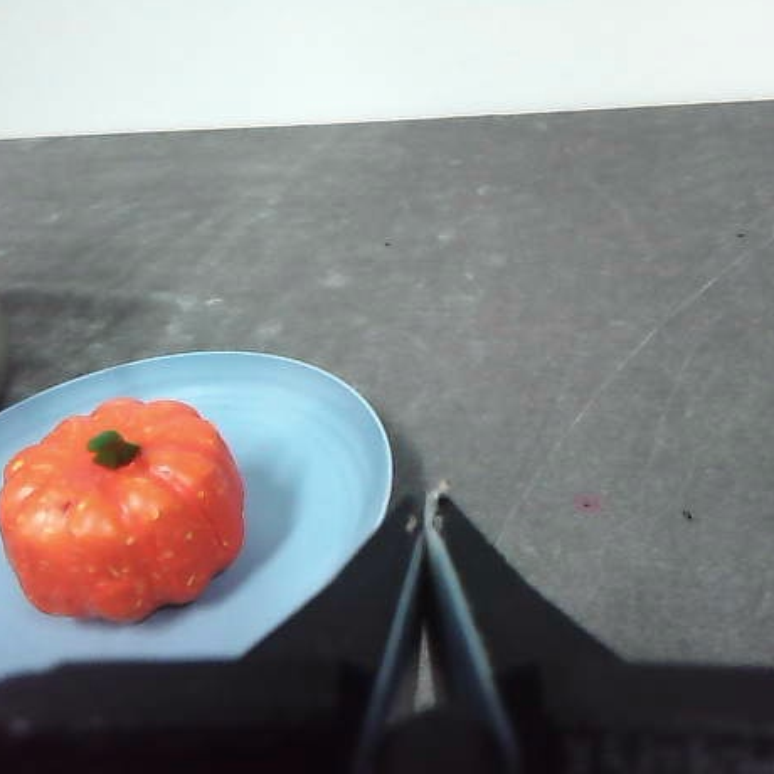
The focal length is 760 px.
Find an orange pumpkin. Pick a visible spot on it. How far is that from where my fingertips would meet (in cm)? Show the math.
Where the fingertips would meet: pixel (425, 514), depth ≈ 13.4 cm
Orange pumpkin: pixel (121, 508), depth ≈ 23.9 cm
Forward = object depth − fingertip depth = 23.9 − 13.4 = 10.5 cm
Right of the fingertips ≈ -9.5 cm
Down from the fingertips ≈ 1.9 cm
Straight-line distance = √(forward² + right² + down²) = √(10.5² + (-9.5)² + 1.9²) = 14.3 cm
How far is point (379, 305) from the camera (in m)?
0.44
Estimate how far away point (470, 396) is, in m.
0.36
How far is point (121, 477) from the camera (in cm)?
24.7
